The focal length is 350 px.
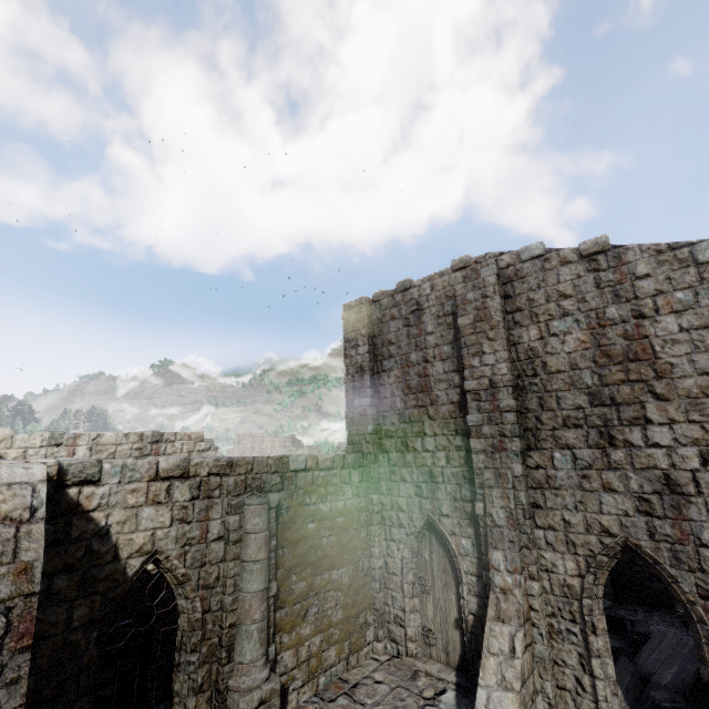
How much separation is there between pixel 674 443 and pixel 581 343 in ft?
9.15

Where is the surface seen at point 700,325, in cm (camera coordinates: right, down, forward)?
(732, -62, 750)

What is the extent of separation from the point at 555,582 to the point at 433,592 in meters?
3.77

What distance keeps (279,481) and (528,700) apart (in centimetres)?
723

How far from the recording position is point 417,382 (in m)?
12.0

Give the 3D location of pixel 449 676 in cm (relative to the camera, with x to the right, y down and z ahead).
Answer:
(259, 879, 968)

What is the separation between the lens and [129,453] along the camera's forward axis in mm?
10758

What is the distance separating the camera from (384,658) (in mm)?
10805

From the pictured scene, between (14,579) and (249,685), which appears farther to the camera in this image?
(249,685)

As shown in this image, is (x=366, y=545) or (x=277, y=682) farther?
(x=366, y=545)

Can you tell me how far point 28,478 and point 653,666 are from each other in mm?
14799

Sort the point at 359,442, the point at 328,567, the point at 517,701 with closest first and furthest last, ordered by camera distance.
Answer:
the point at 517,701 < the point at 328,567 < the point at 359,442

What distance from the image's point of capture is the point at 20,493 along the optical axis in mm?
4820

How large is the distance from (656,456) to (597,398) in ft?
5.22

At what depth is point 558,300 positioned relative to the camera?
31.0 feet

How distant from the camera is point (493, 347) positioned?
1002cm

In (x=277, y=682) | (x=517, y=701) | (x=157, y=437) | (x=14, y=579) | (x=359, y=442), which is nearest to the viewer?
(x=14, y=579)

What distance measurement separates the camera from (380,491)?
12383 mm

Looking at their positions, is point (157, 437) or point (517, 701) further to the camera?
point (157, 437)

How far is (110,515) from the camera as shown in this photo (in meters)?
6.85

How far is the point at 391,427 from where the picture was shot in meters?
12.5

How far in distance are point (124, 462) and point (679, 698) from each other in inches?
518

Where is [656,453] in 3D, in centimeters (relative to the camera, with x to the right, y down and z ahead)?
(648, 213, 761)
